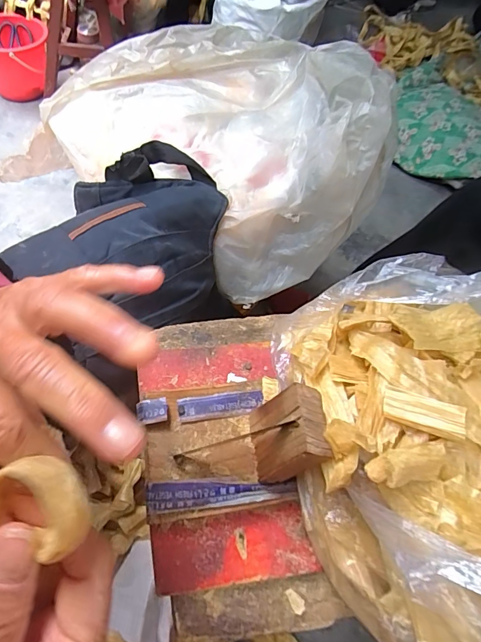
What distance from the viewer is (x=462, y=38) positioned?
1472 mm

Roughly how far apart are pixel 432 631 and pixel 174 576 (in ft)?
0.490

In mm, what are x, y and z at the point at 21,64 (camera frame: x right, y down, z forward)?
(-649, -760, 921)

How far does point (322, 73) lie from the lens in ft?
1.624

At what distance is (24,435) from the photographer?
0.517ft

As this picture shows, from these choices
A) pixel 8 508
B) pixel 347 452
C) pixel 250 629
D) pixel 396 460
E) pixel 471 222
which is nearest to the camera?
pixel 8 508

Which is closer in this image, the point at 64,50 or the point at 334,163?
the point at 334,163

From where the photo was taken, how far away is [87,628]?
0.150 metres

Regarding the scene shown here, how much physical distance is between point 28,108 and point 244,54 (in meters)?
0.907

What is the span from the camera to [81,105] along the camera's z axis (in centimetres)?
50.2

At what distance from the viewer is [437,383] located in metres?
0.273

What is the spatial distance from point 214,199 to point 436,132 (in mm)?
1069

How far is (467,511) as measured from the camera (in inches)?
10.39

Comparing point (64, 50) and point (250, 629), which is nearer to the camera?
point (250, 629)

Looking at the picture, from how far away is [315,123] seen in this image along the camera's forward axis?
0.496m

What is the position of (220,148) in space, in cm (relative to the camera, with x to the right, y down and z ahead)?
(-3.3, -24.5, 50.3)

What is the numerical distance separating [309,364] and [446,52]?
1663mm

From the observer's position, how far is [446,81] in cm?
132.7

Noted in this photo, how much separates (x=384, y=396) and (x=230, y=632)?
0.615 feet

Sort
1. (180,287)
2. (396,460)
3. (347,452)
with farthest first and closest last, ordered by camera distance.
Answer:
(180,287), (347,452), (396,460)

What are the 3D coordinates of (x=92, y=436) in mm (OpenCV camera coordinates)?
(-53, 37, 132)

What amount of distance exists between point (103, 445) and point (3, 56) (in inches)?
50.66

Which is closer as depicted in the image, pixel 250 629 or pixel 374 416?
pixel 374 416
